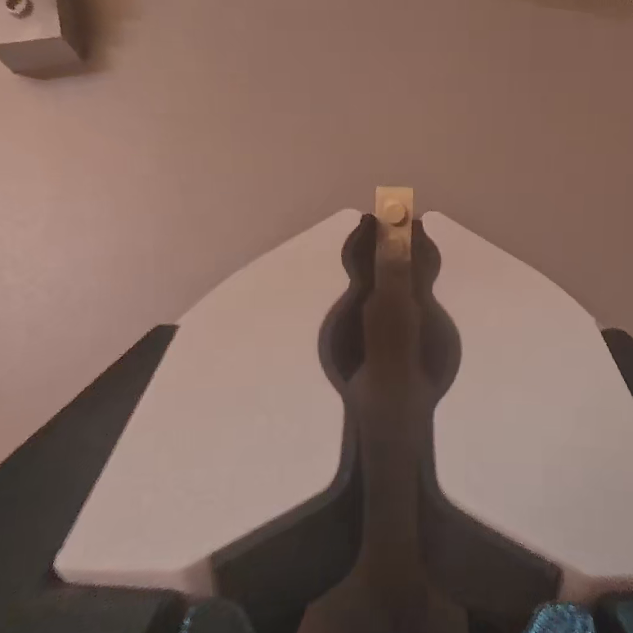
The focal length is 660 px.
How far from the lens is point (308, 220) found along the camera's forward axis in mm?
155

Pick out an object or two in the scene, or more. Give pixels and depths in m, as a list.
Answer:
- small tan plate (393, 222): 0.142 m

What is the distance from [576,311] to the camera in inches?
3.72

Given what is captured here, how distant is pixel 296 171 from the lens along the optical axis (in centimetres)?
15.6

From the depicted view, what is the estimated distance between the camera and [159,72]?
0.16 meters

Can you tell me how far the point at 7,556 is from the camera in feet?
0.23

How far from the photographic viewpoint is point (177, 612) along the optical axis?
6.5cm

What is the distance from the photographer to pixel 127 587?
0.220 feet

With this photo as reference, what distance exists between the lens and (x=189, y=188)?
6.17 inches
